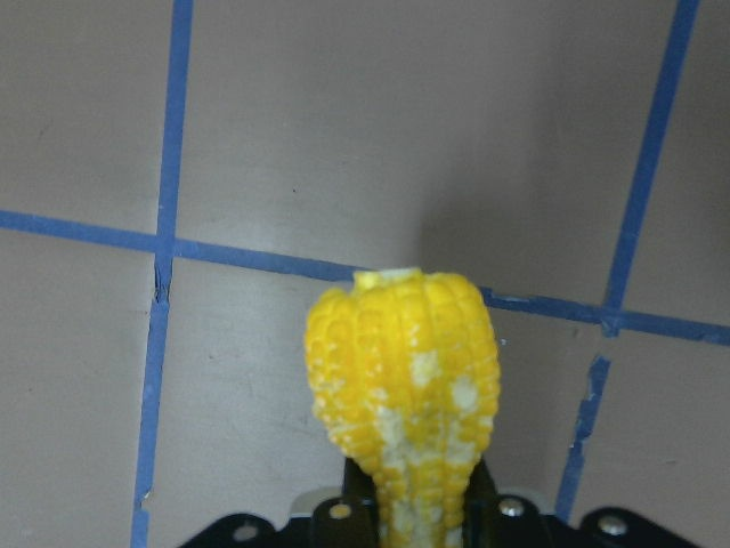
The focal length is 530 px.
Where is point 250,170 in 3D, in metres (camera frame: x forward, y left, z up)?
(0.273, 0.061, 0.054)

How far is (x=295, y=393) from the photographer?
0.294m

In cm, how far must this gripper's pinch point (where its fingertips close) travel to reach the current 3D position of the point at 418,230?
14.0

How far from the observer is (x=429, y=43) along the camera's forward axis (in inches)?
10.06

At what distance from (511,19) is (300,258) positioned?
15.6 cm

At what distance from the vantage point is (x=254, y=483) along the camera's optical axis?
30.6 centimetres

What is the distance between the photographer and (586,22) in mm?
249

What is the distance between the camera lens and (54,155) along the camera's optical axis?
0.277m

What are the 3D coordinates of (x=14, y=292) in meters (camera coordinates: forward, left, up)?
(0.293, 0.197, -0.009)

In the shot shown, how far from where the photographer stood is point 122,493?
0.312m

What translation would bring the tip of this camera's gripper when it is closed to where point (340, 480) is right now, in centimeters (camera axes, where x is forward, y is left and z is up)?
(14.2, 2.8, -5.9)

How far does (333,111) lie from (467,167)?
0.238 ft

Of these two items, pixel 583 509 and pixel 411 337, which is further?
pixel 583 509

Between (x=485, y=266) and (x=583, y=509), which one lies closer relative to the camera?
(x=485, y=266)

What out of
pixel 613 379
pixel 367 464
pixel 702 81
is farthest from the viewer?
pixel 613 379

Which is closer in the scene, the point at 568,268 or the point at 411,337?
the point at 411,337

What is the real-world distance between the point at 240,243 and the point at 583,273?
0.179 m

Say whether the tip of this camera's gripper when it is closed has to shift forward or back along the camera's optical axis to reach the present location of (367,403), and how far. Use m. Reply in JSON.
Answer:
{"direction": "back", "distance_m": 0.032}

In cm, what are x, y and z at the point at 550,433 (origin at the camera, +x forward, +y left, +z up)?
(28.9, -10.0, -8.6)

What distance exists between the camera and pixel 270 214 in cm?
27.6

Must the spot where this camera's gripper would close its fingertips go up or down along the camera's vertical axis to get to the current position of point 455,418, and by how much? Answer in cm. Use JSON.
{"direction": "up", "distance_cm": 2.3}

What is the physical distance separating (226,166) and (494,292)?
0.154m

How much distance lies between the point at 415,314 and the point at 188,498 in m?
0.244

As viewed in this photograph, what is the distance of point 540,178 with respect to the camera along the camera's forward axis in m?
0.264

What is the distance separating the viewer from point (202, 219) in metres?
0.279

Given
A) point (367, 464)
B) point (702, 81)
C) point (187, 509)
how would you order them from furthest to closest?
1. point (187, 509)
2. point (702, 81)
3. point (367, 464)

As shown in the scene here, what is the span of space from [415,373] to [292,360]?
17.3cm
